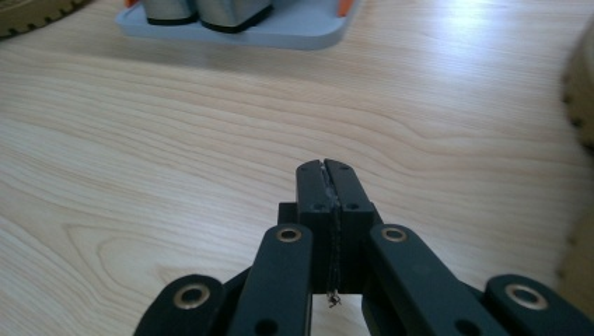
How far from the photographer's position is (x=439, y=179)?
159mm

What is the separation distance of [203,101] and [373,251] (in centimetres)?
19.1

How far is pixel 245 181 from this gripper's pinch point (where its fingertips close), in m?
0.073

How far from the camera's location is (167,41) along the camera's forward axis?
0.290 m

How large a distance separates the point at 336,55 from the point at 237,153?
0.115 metres

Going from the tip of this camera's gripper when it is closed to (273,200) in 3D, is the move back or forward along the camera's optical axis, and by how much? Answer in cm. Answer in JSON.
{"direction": "forward", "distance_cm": 5.2}

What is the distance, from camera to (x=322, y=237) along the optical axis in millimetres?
79

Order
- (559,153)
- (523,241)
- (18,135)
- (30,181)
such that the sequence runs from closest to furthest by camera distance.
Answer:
(523,241) < (559,153) < (30,181) < (18,135)

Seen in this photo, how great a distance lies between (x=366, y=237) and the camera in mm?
75

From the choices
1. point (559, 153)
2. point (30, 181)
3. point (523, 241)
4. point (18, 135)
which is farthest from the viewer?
point (18, 135)

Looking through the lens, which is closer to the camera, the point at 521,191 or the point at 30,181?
the point at 521,191

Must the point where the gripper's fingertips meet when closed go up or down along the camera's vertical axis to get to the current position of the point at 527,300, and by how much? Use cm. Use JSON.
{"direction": "down", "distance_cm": 1.7}

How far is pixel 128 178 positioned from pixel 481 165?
20.5 cm

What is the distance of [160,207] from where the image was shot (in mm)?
172

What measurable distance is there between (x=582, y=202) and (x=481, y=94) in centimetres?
8.2

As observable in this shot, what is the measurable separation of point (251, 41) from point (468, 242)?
0.726ft

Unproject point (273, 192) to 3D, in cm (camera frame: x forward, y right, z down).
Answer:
(16.8, -1.2, 1.4)

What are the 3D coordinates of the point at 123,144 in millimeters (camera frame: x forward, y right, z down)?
(209, -119, -16)

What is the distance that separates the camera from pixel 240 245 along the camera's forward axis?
0.498ft

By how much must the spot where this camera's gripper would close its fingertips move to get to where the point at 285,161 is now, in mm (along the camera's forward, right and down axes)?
(68, -15, -10)

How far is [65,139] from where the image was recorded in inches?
8.74

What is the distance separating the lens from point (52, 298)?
149mm

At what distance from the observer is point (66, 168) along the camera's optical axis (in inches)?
7.99

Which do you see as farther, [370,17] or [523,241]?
[370,17]

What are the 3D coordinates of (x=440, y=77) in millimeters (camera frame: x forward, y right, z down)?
(205, 98, -61)

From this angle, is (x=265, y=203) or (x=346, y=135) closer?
(x=265, y=203)
